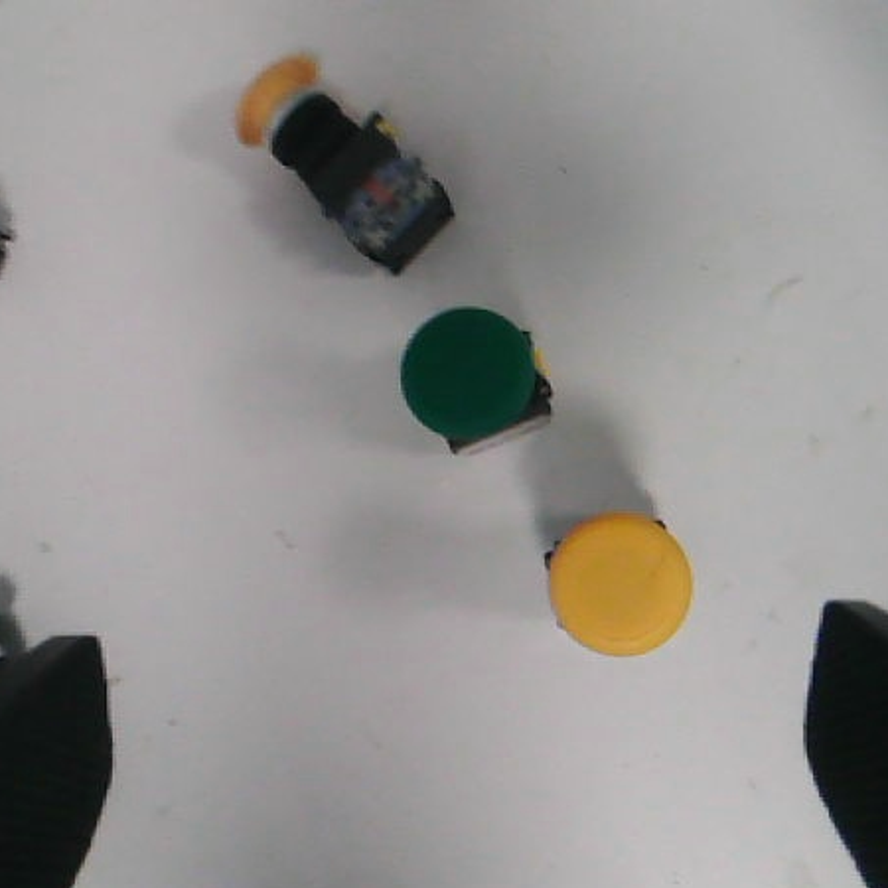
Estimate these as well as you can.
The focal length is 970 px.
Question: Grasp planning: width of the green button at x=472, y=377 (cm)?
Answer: 4.0cm.

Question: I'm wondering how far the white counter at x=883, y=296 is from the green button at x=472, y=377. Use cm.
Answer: 15.7cm.

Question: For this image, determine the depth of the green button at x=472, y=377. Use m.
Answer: 0.280m.

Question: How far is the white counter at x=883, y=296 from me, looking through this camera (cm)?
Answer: 33.8cm.

